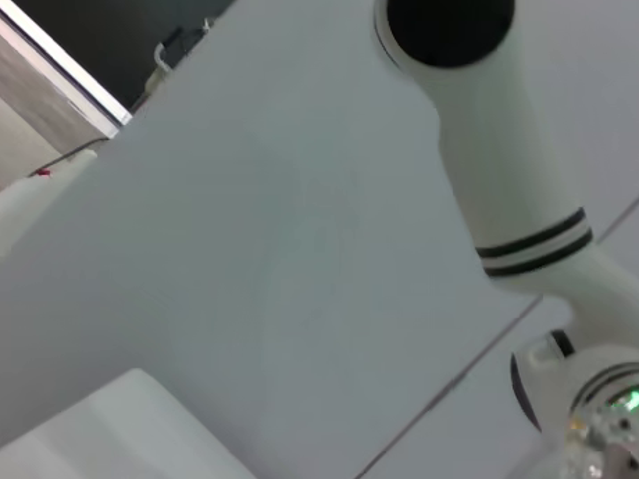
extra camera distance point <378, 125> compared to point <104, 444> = 0.187 m
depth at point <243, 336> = 0.747 m
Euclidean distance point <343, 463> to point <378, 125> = 0.300 m
